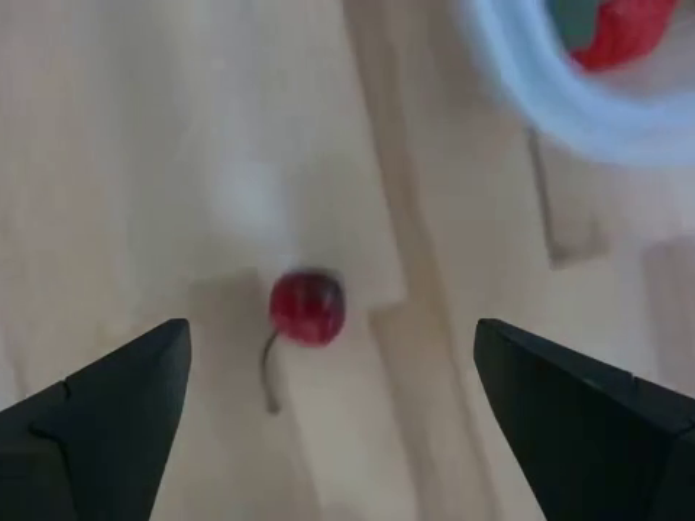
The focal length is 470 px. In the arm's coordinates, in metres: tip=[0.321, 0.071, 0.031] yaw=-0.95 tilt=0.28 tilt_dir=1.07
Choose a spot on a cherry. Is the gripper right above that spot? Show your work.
Cherry: pixel (307, 307)
Going straight down, the gripper lands at: (352, 308)
Gap right in the picture: about -0.012 m
Gap up in the picture: about 0.002 m
Picture right, in the arm's axes = (cos(yaw), sin(yaw)) = (cos(-0.95), sin(-0.95)) = (0.582, -0.813)
Picture up, in the arm's axes = (-sin(yaw), cos(yaw)) = (0.813, 0.582)
Move = gap right * picture right + gap up * picture up = -0.012 * (0.582, -0.813) + 0.002 * (0.813, 0.582) = (-0.005, 0.011) m
Goal = tip + move = (0.321, 0.071) + (-0.005, 0.011) = (0.316, 0.082) m
Distance to move = sqrt((-0.005)^2 + 0.011^2) = 0.012 m
Lined up (within 0.02 m)? 0.012 < 0.02, so yes
